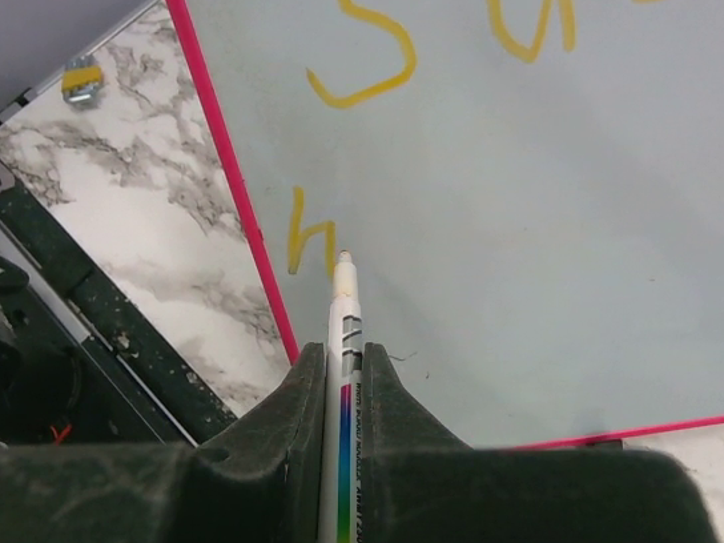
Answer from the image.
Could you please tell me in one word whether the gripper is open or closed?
Closed

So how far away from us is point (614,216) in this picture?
Depth: 20.5 cm.

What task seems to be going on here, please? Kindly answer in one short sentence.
The gripper seems to be writing on a board with a marker.

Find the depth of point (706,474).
Close to 28.0 cm.

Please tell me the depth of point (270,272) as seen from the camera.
Around 21.4 cm.

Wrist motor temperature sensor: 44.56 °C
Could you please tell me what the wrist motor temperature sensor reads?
The wrist motor temperature sensor reads 44.56 °C.

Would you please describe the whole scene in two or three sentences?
A dark gripper holds a white pen with a rainbow-coloured stripe over a pale board with pink edges. Yellow handwritten strokes are on the board, which rests on a white surface with a grey marbled pattern. Dark equipment is visible at the left, and a small grey and yellow object lies near the top left corner.

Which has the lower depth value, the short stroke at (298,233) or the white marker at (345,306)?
That's the white marker.

